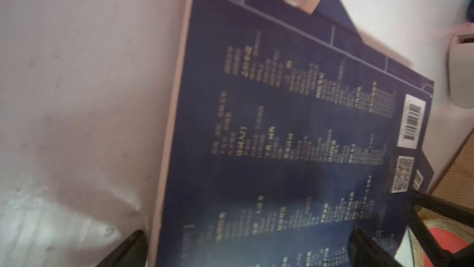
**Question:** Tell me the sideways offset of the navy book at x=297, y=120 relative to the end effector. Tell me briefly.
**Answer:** Just about 2.5 cm to the right.

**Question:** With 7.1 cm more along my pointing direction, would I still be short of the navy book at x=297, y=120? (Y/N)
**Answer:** N.

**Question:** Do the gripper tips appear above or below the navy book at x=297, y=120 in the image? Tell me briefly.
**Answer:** In the image, the gripper tips are below the navy book at x=297, y=120.

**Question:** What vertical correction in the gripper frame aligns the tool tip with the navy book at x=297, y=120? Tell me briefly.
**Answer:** The gripper should go 4.4 cm up.

